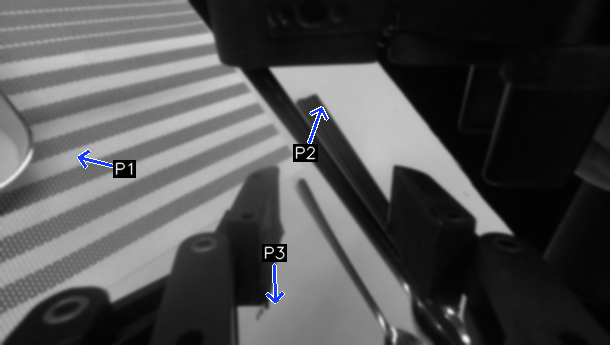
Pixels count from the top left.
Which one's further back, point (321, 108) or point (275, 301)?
point (321, 108)
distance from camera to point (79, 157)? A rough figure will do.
around 19 cm
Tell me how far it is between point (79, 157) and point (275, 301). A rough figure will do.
around 15 cm
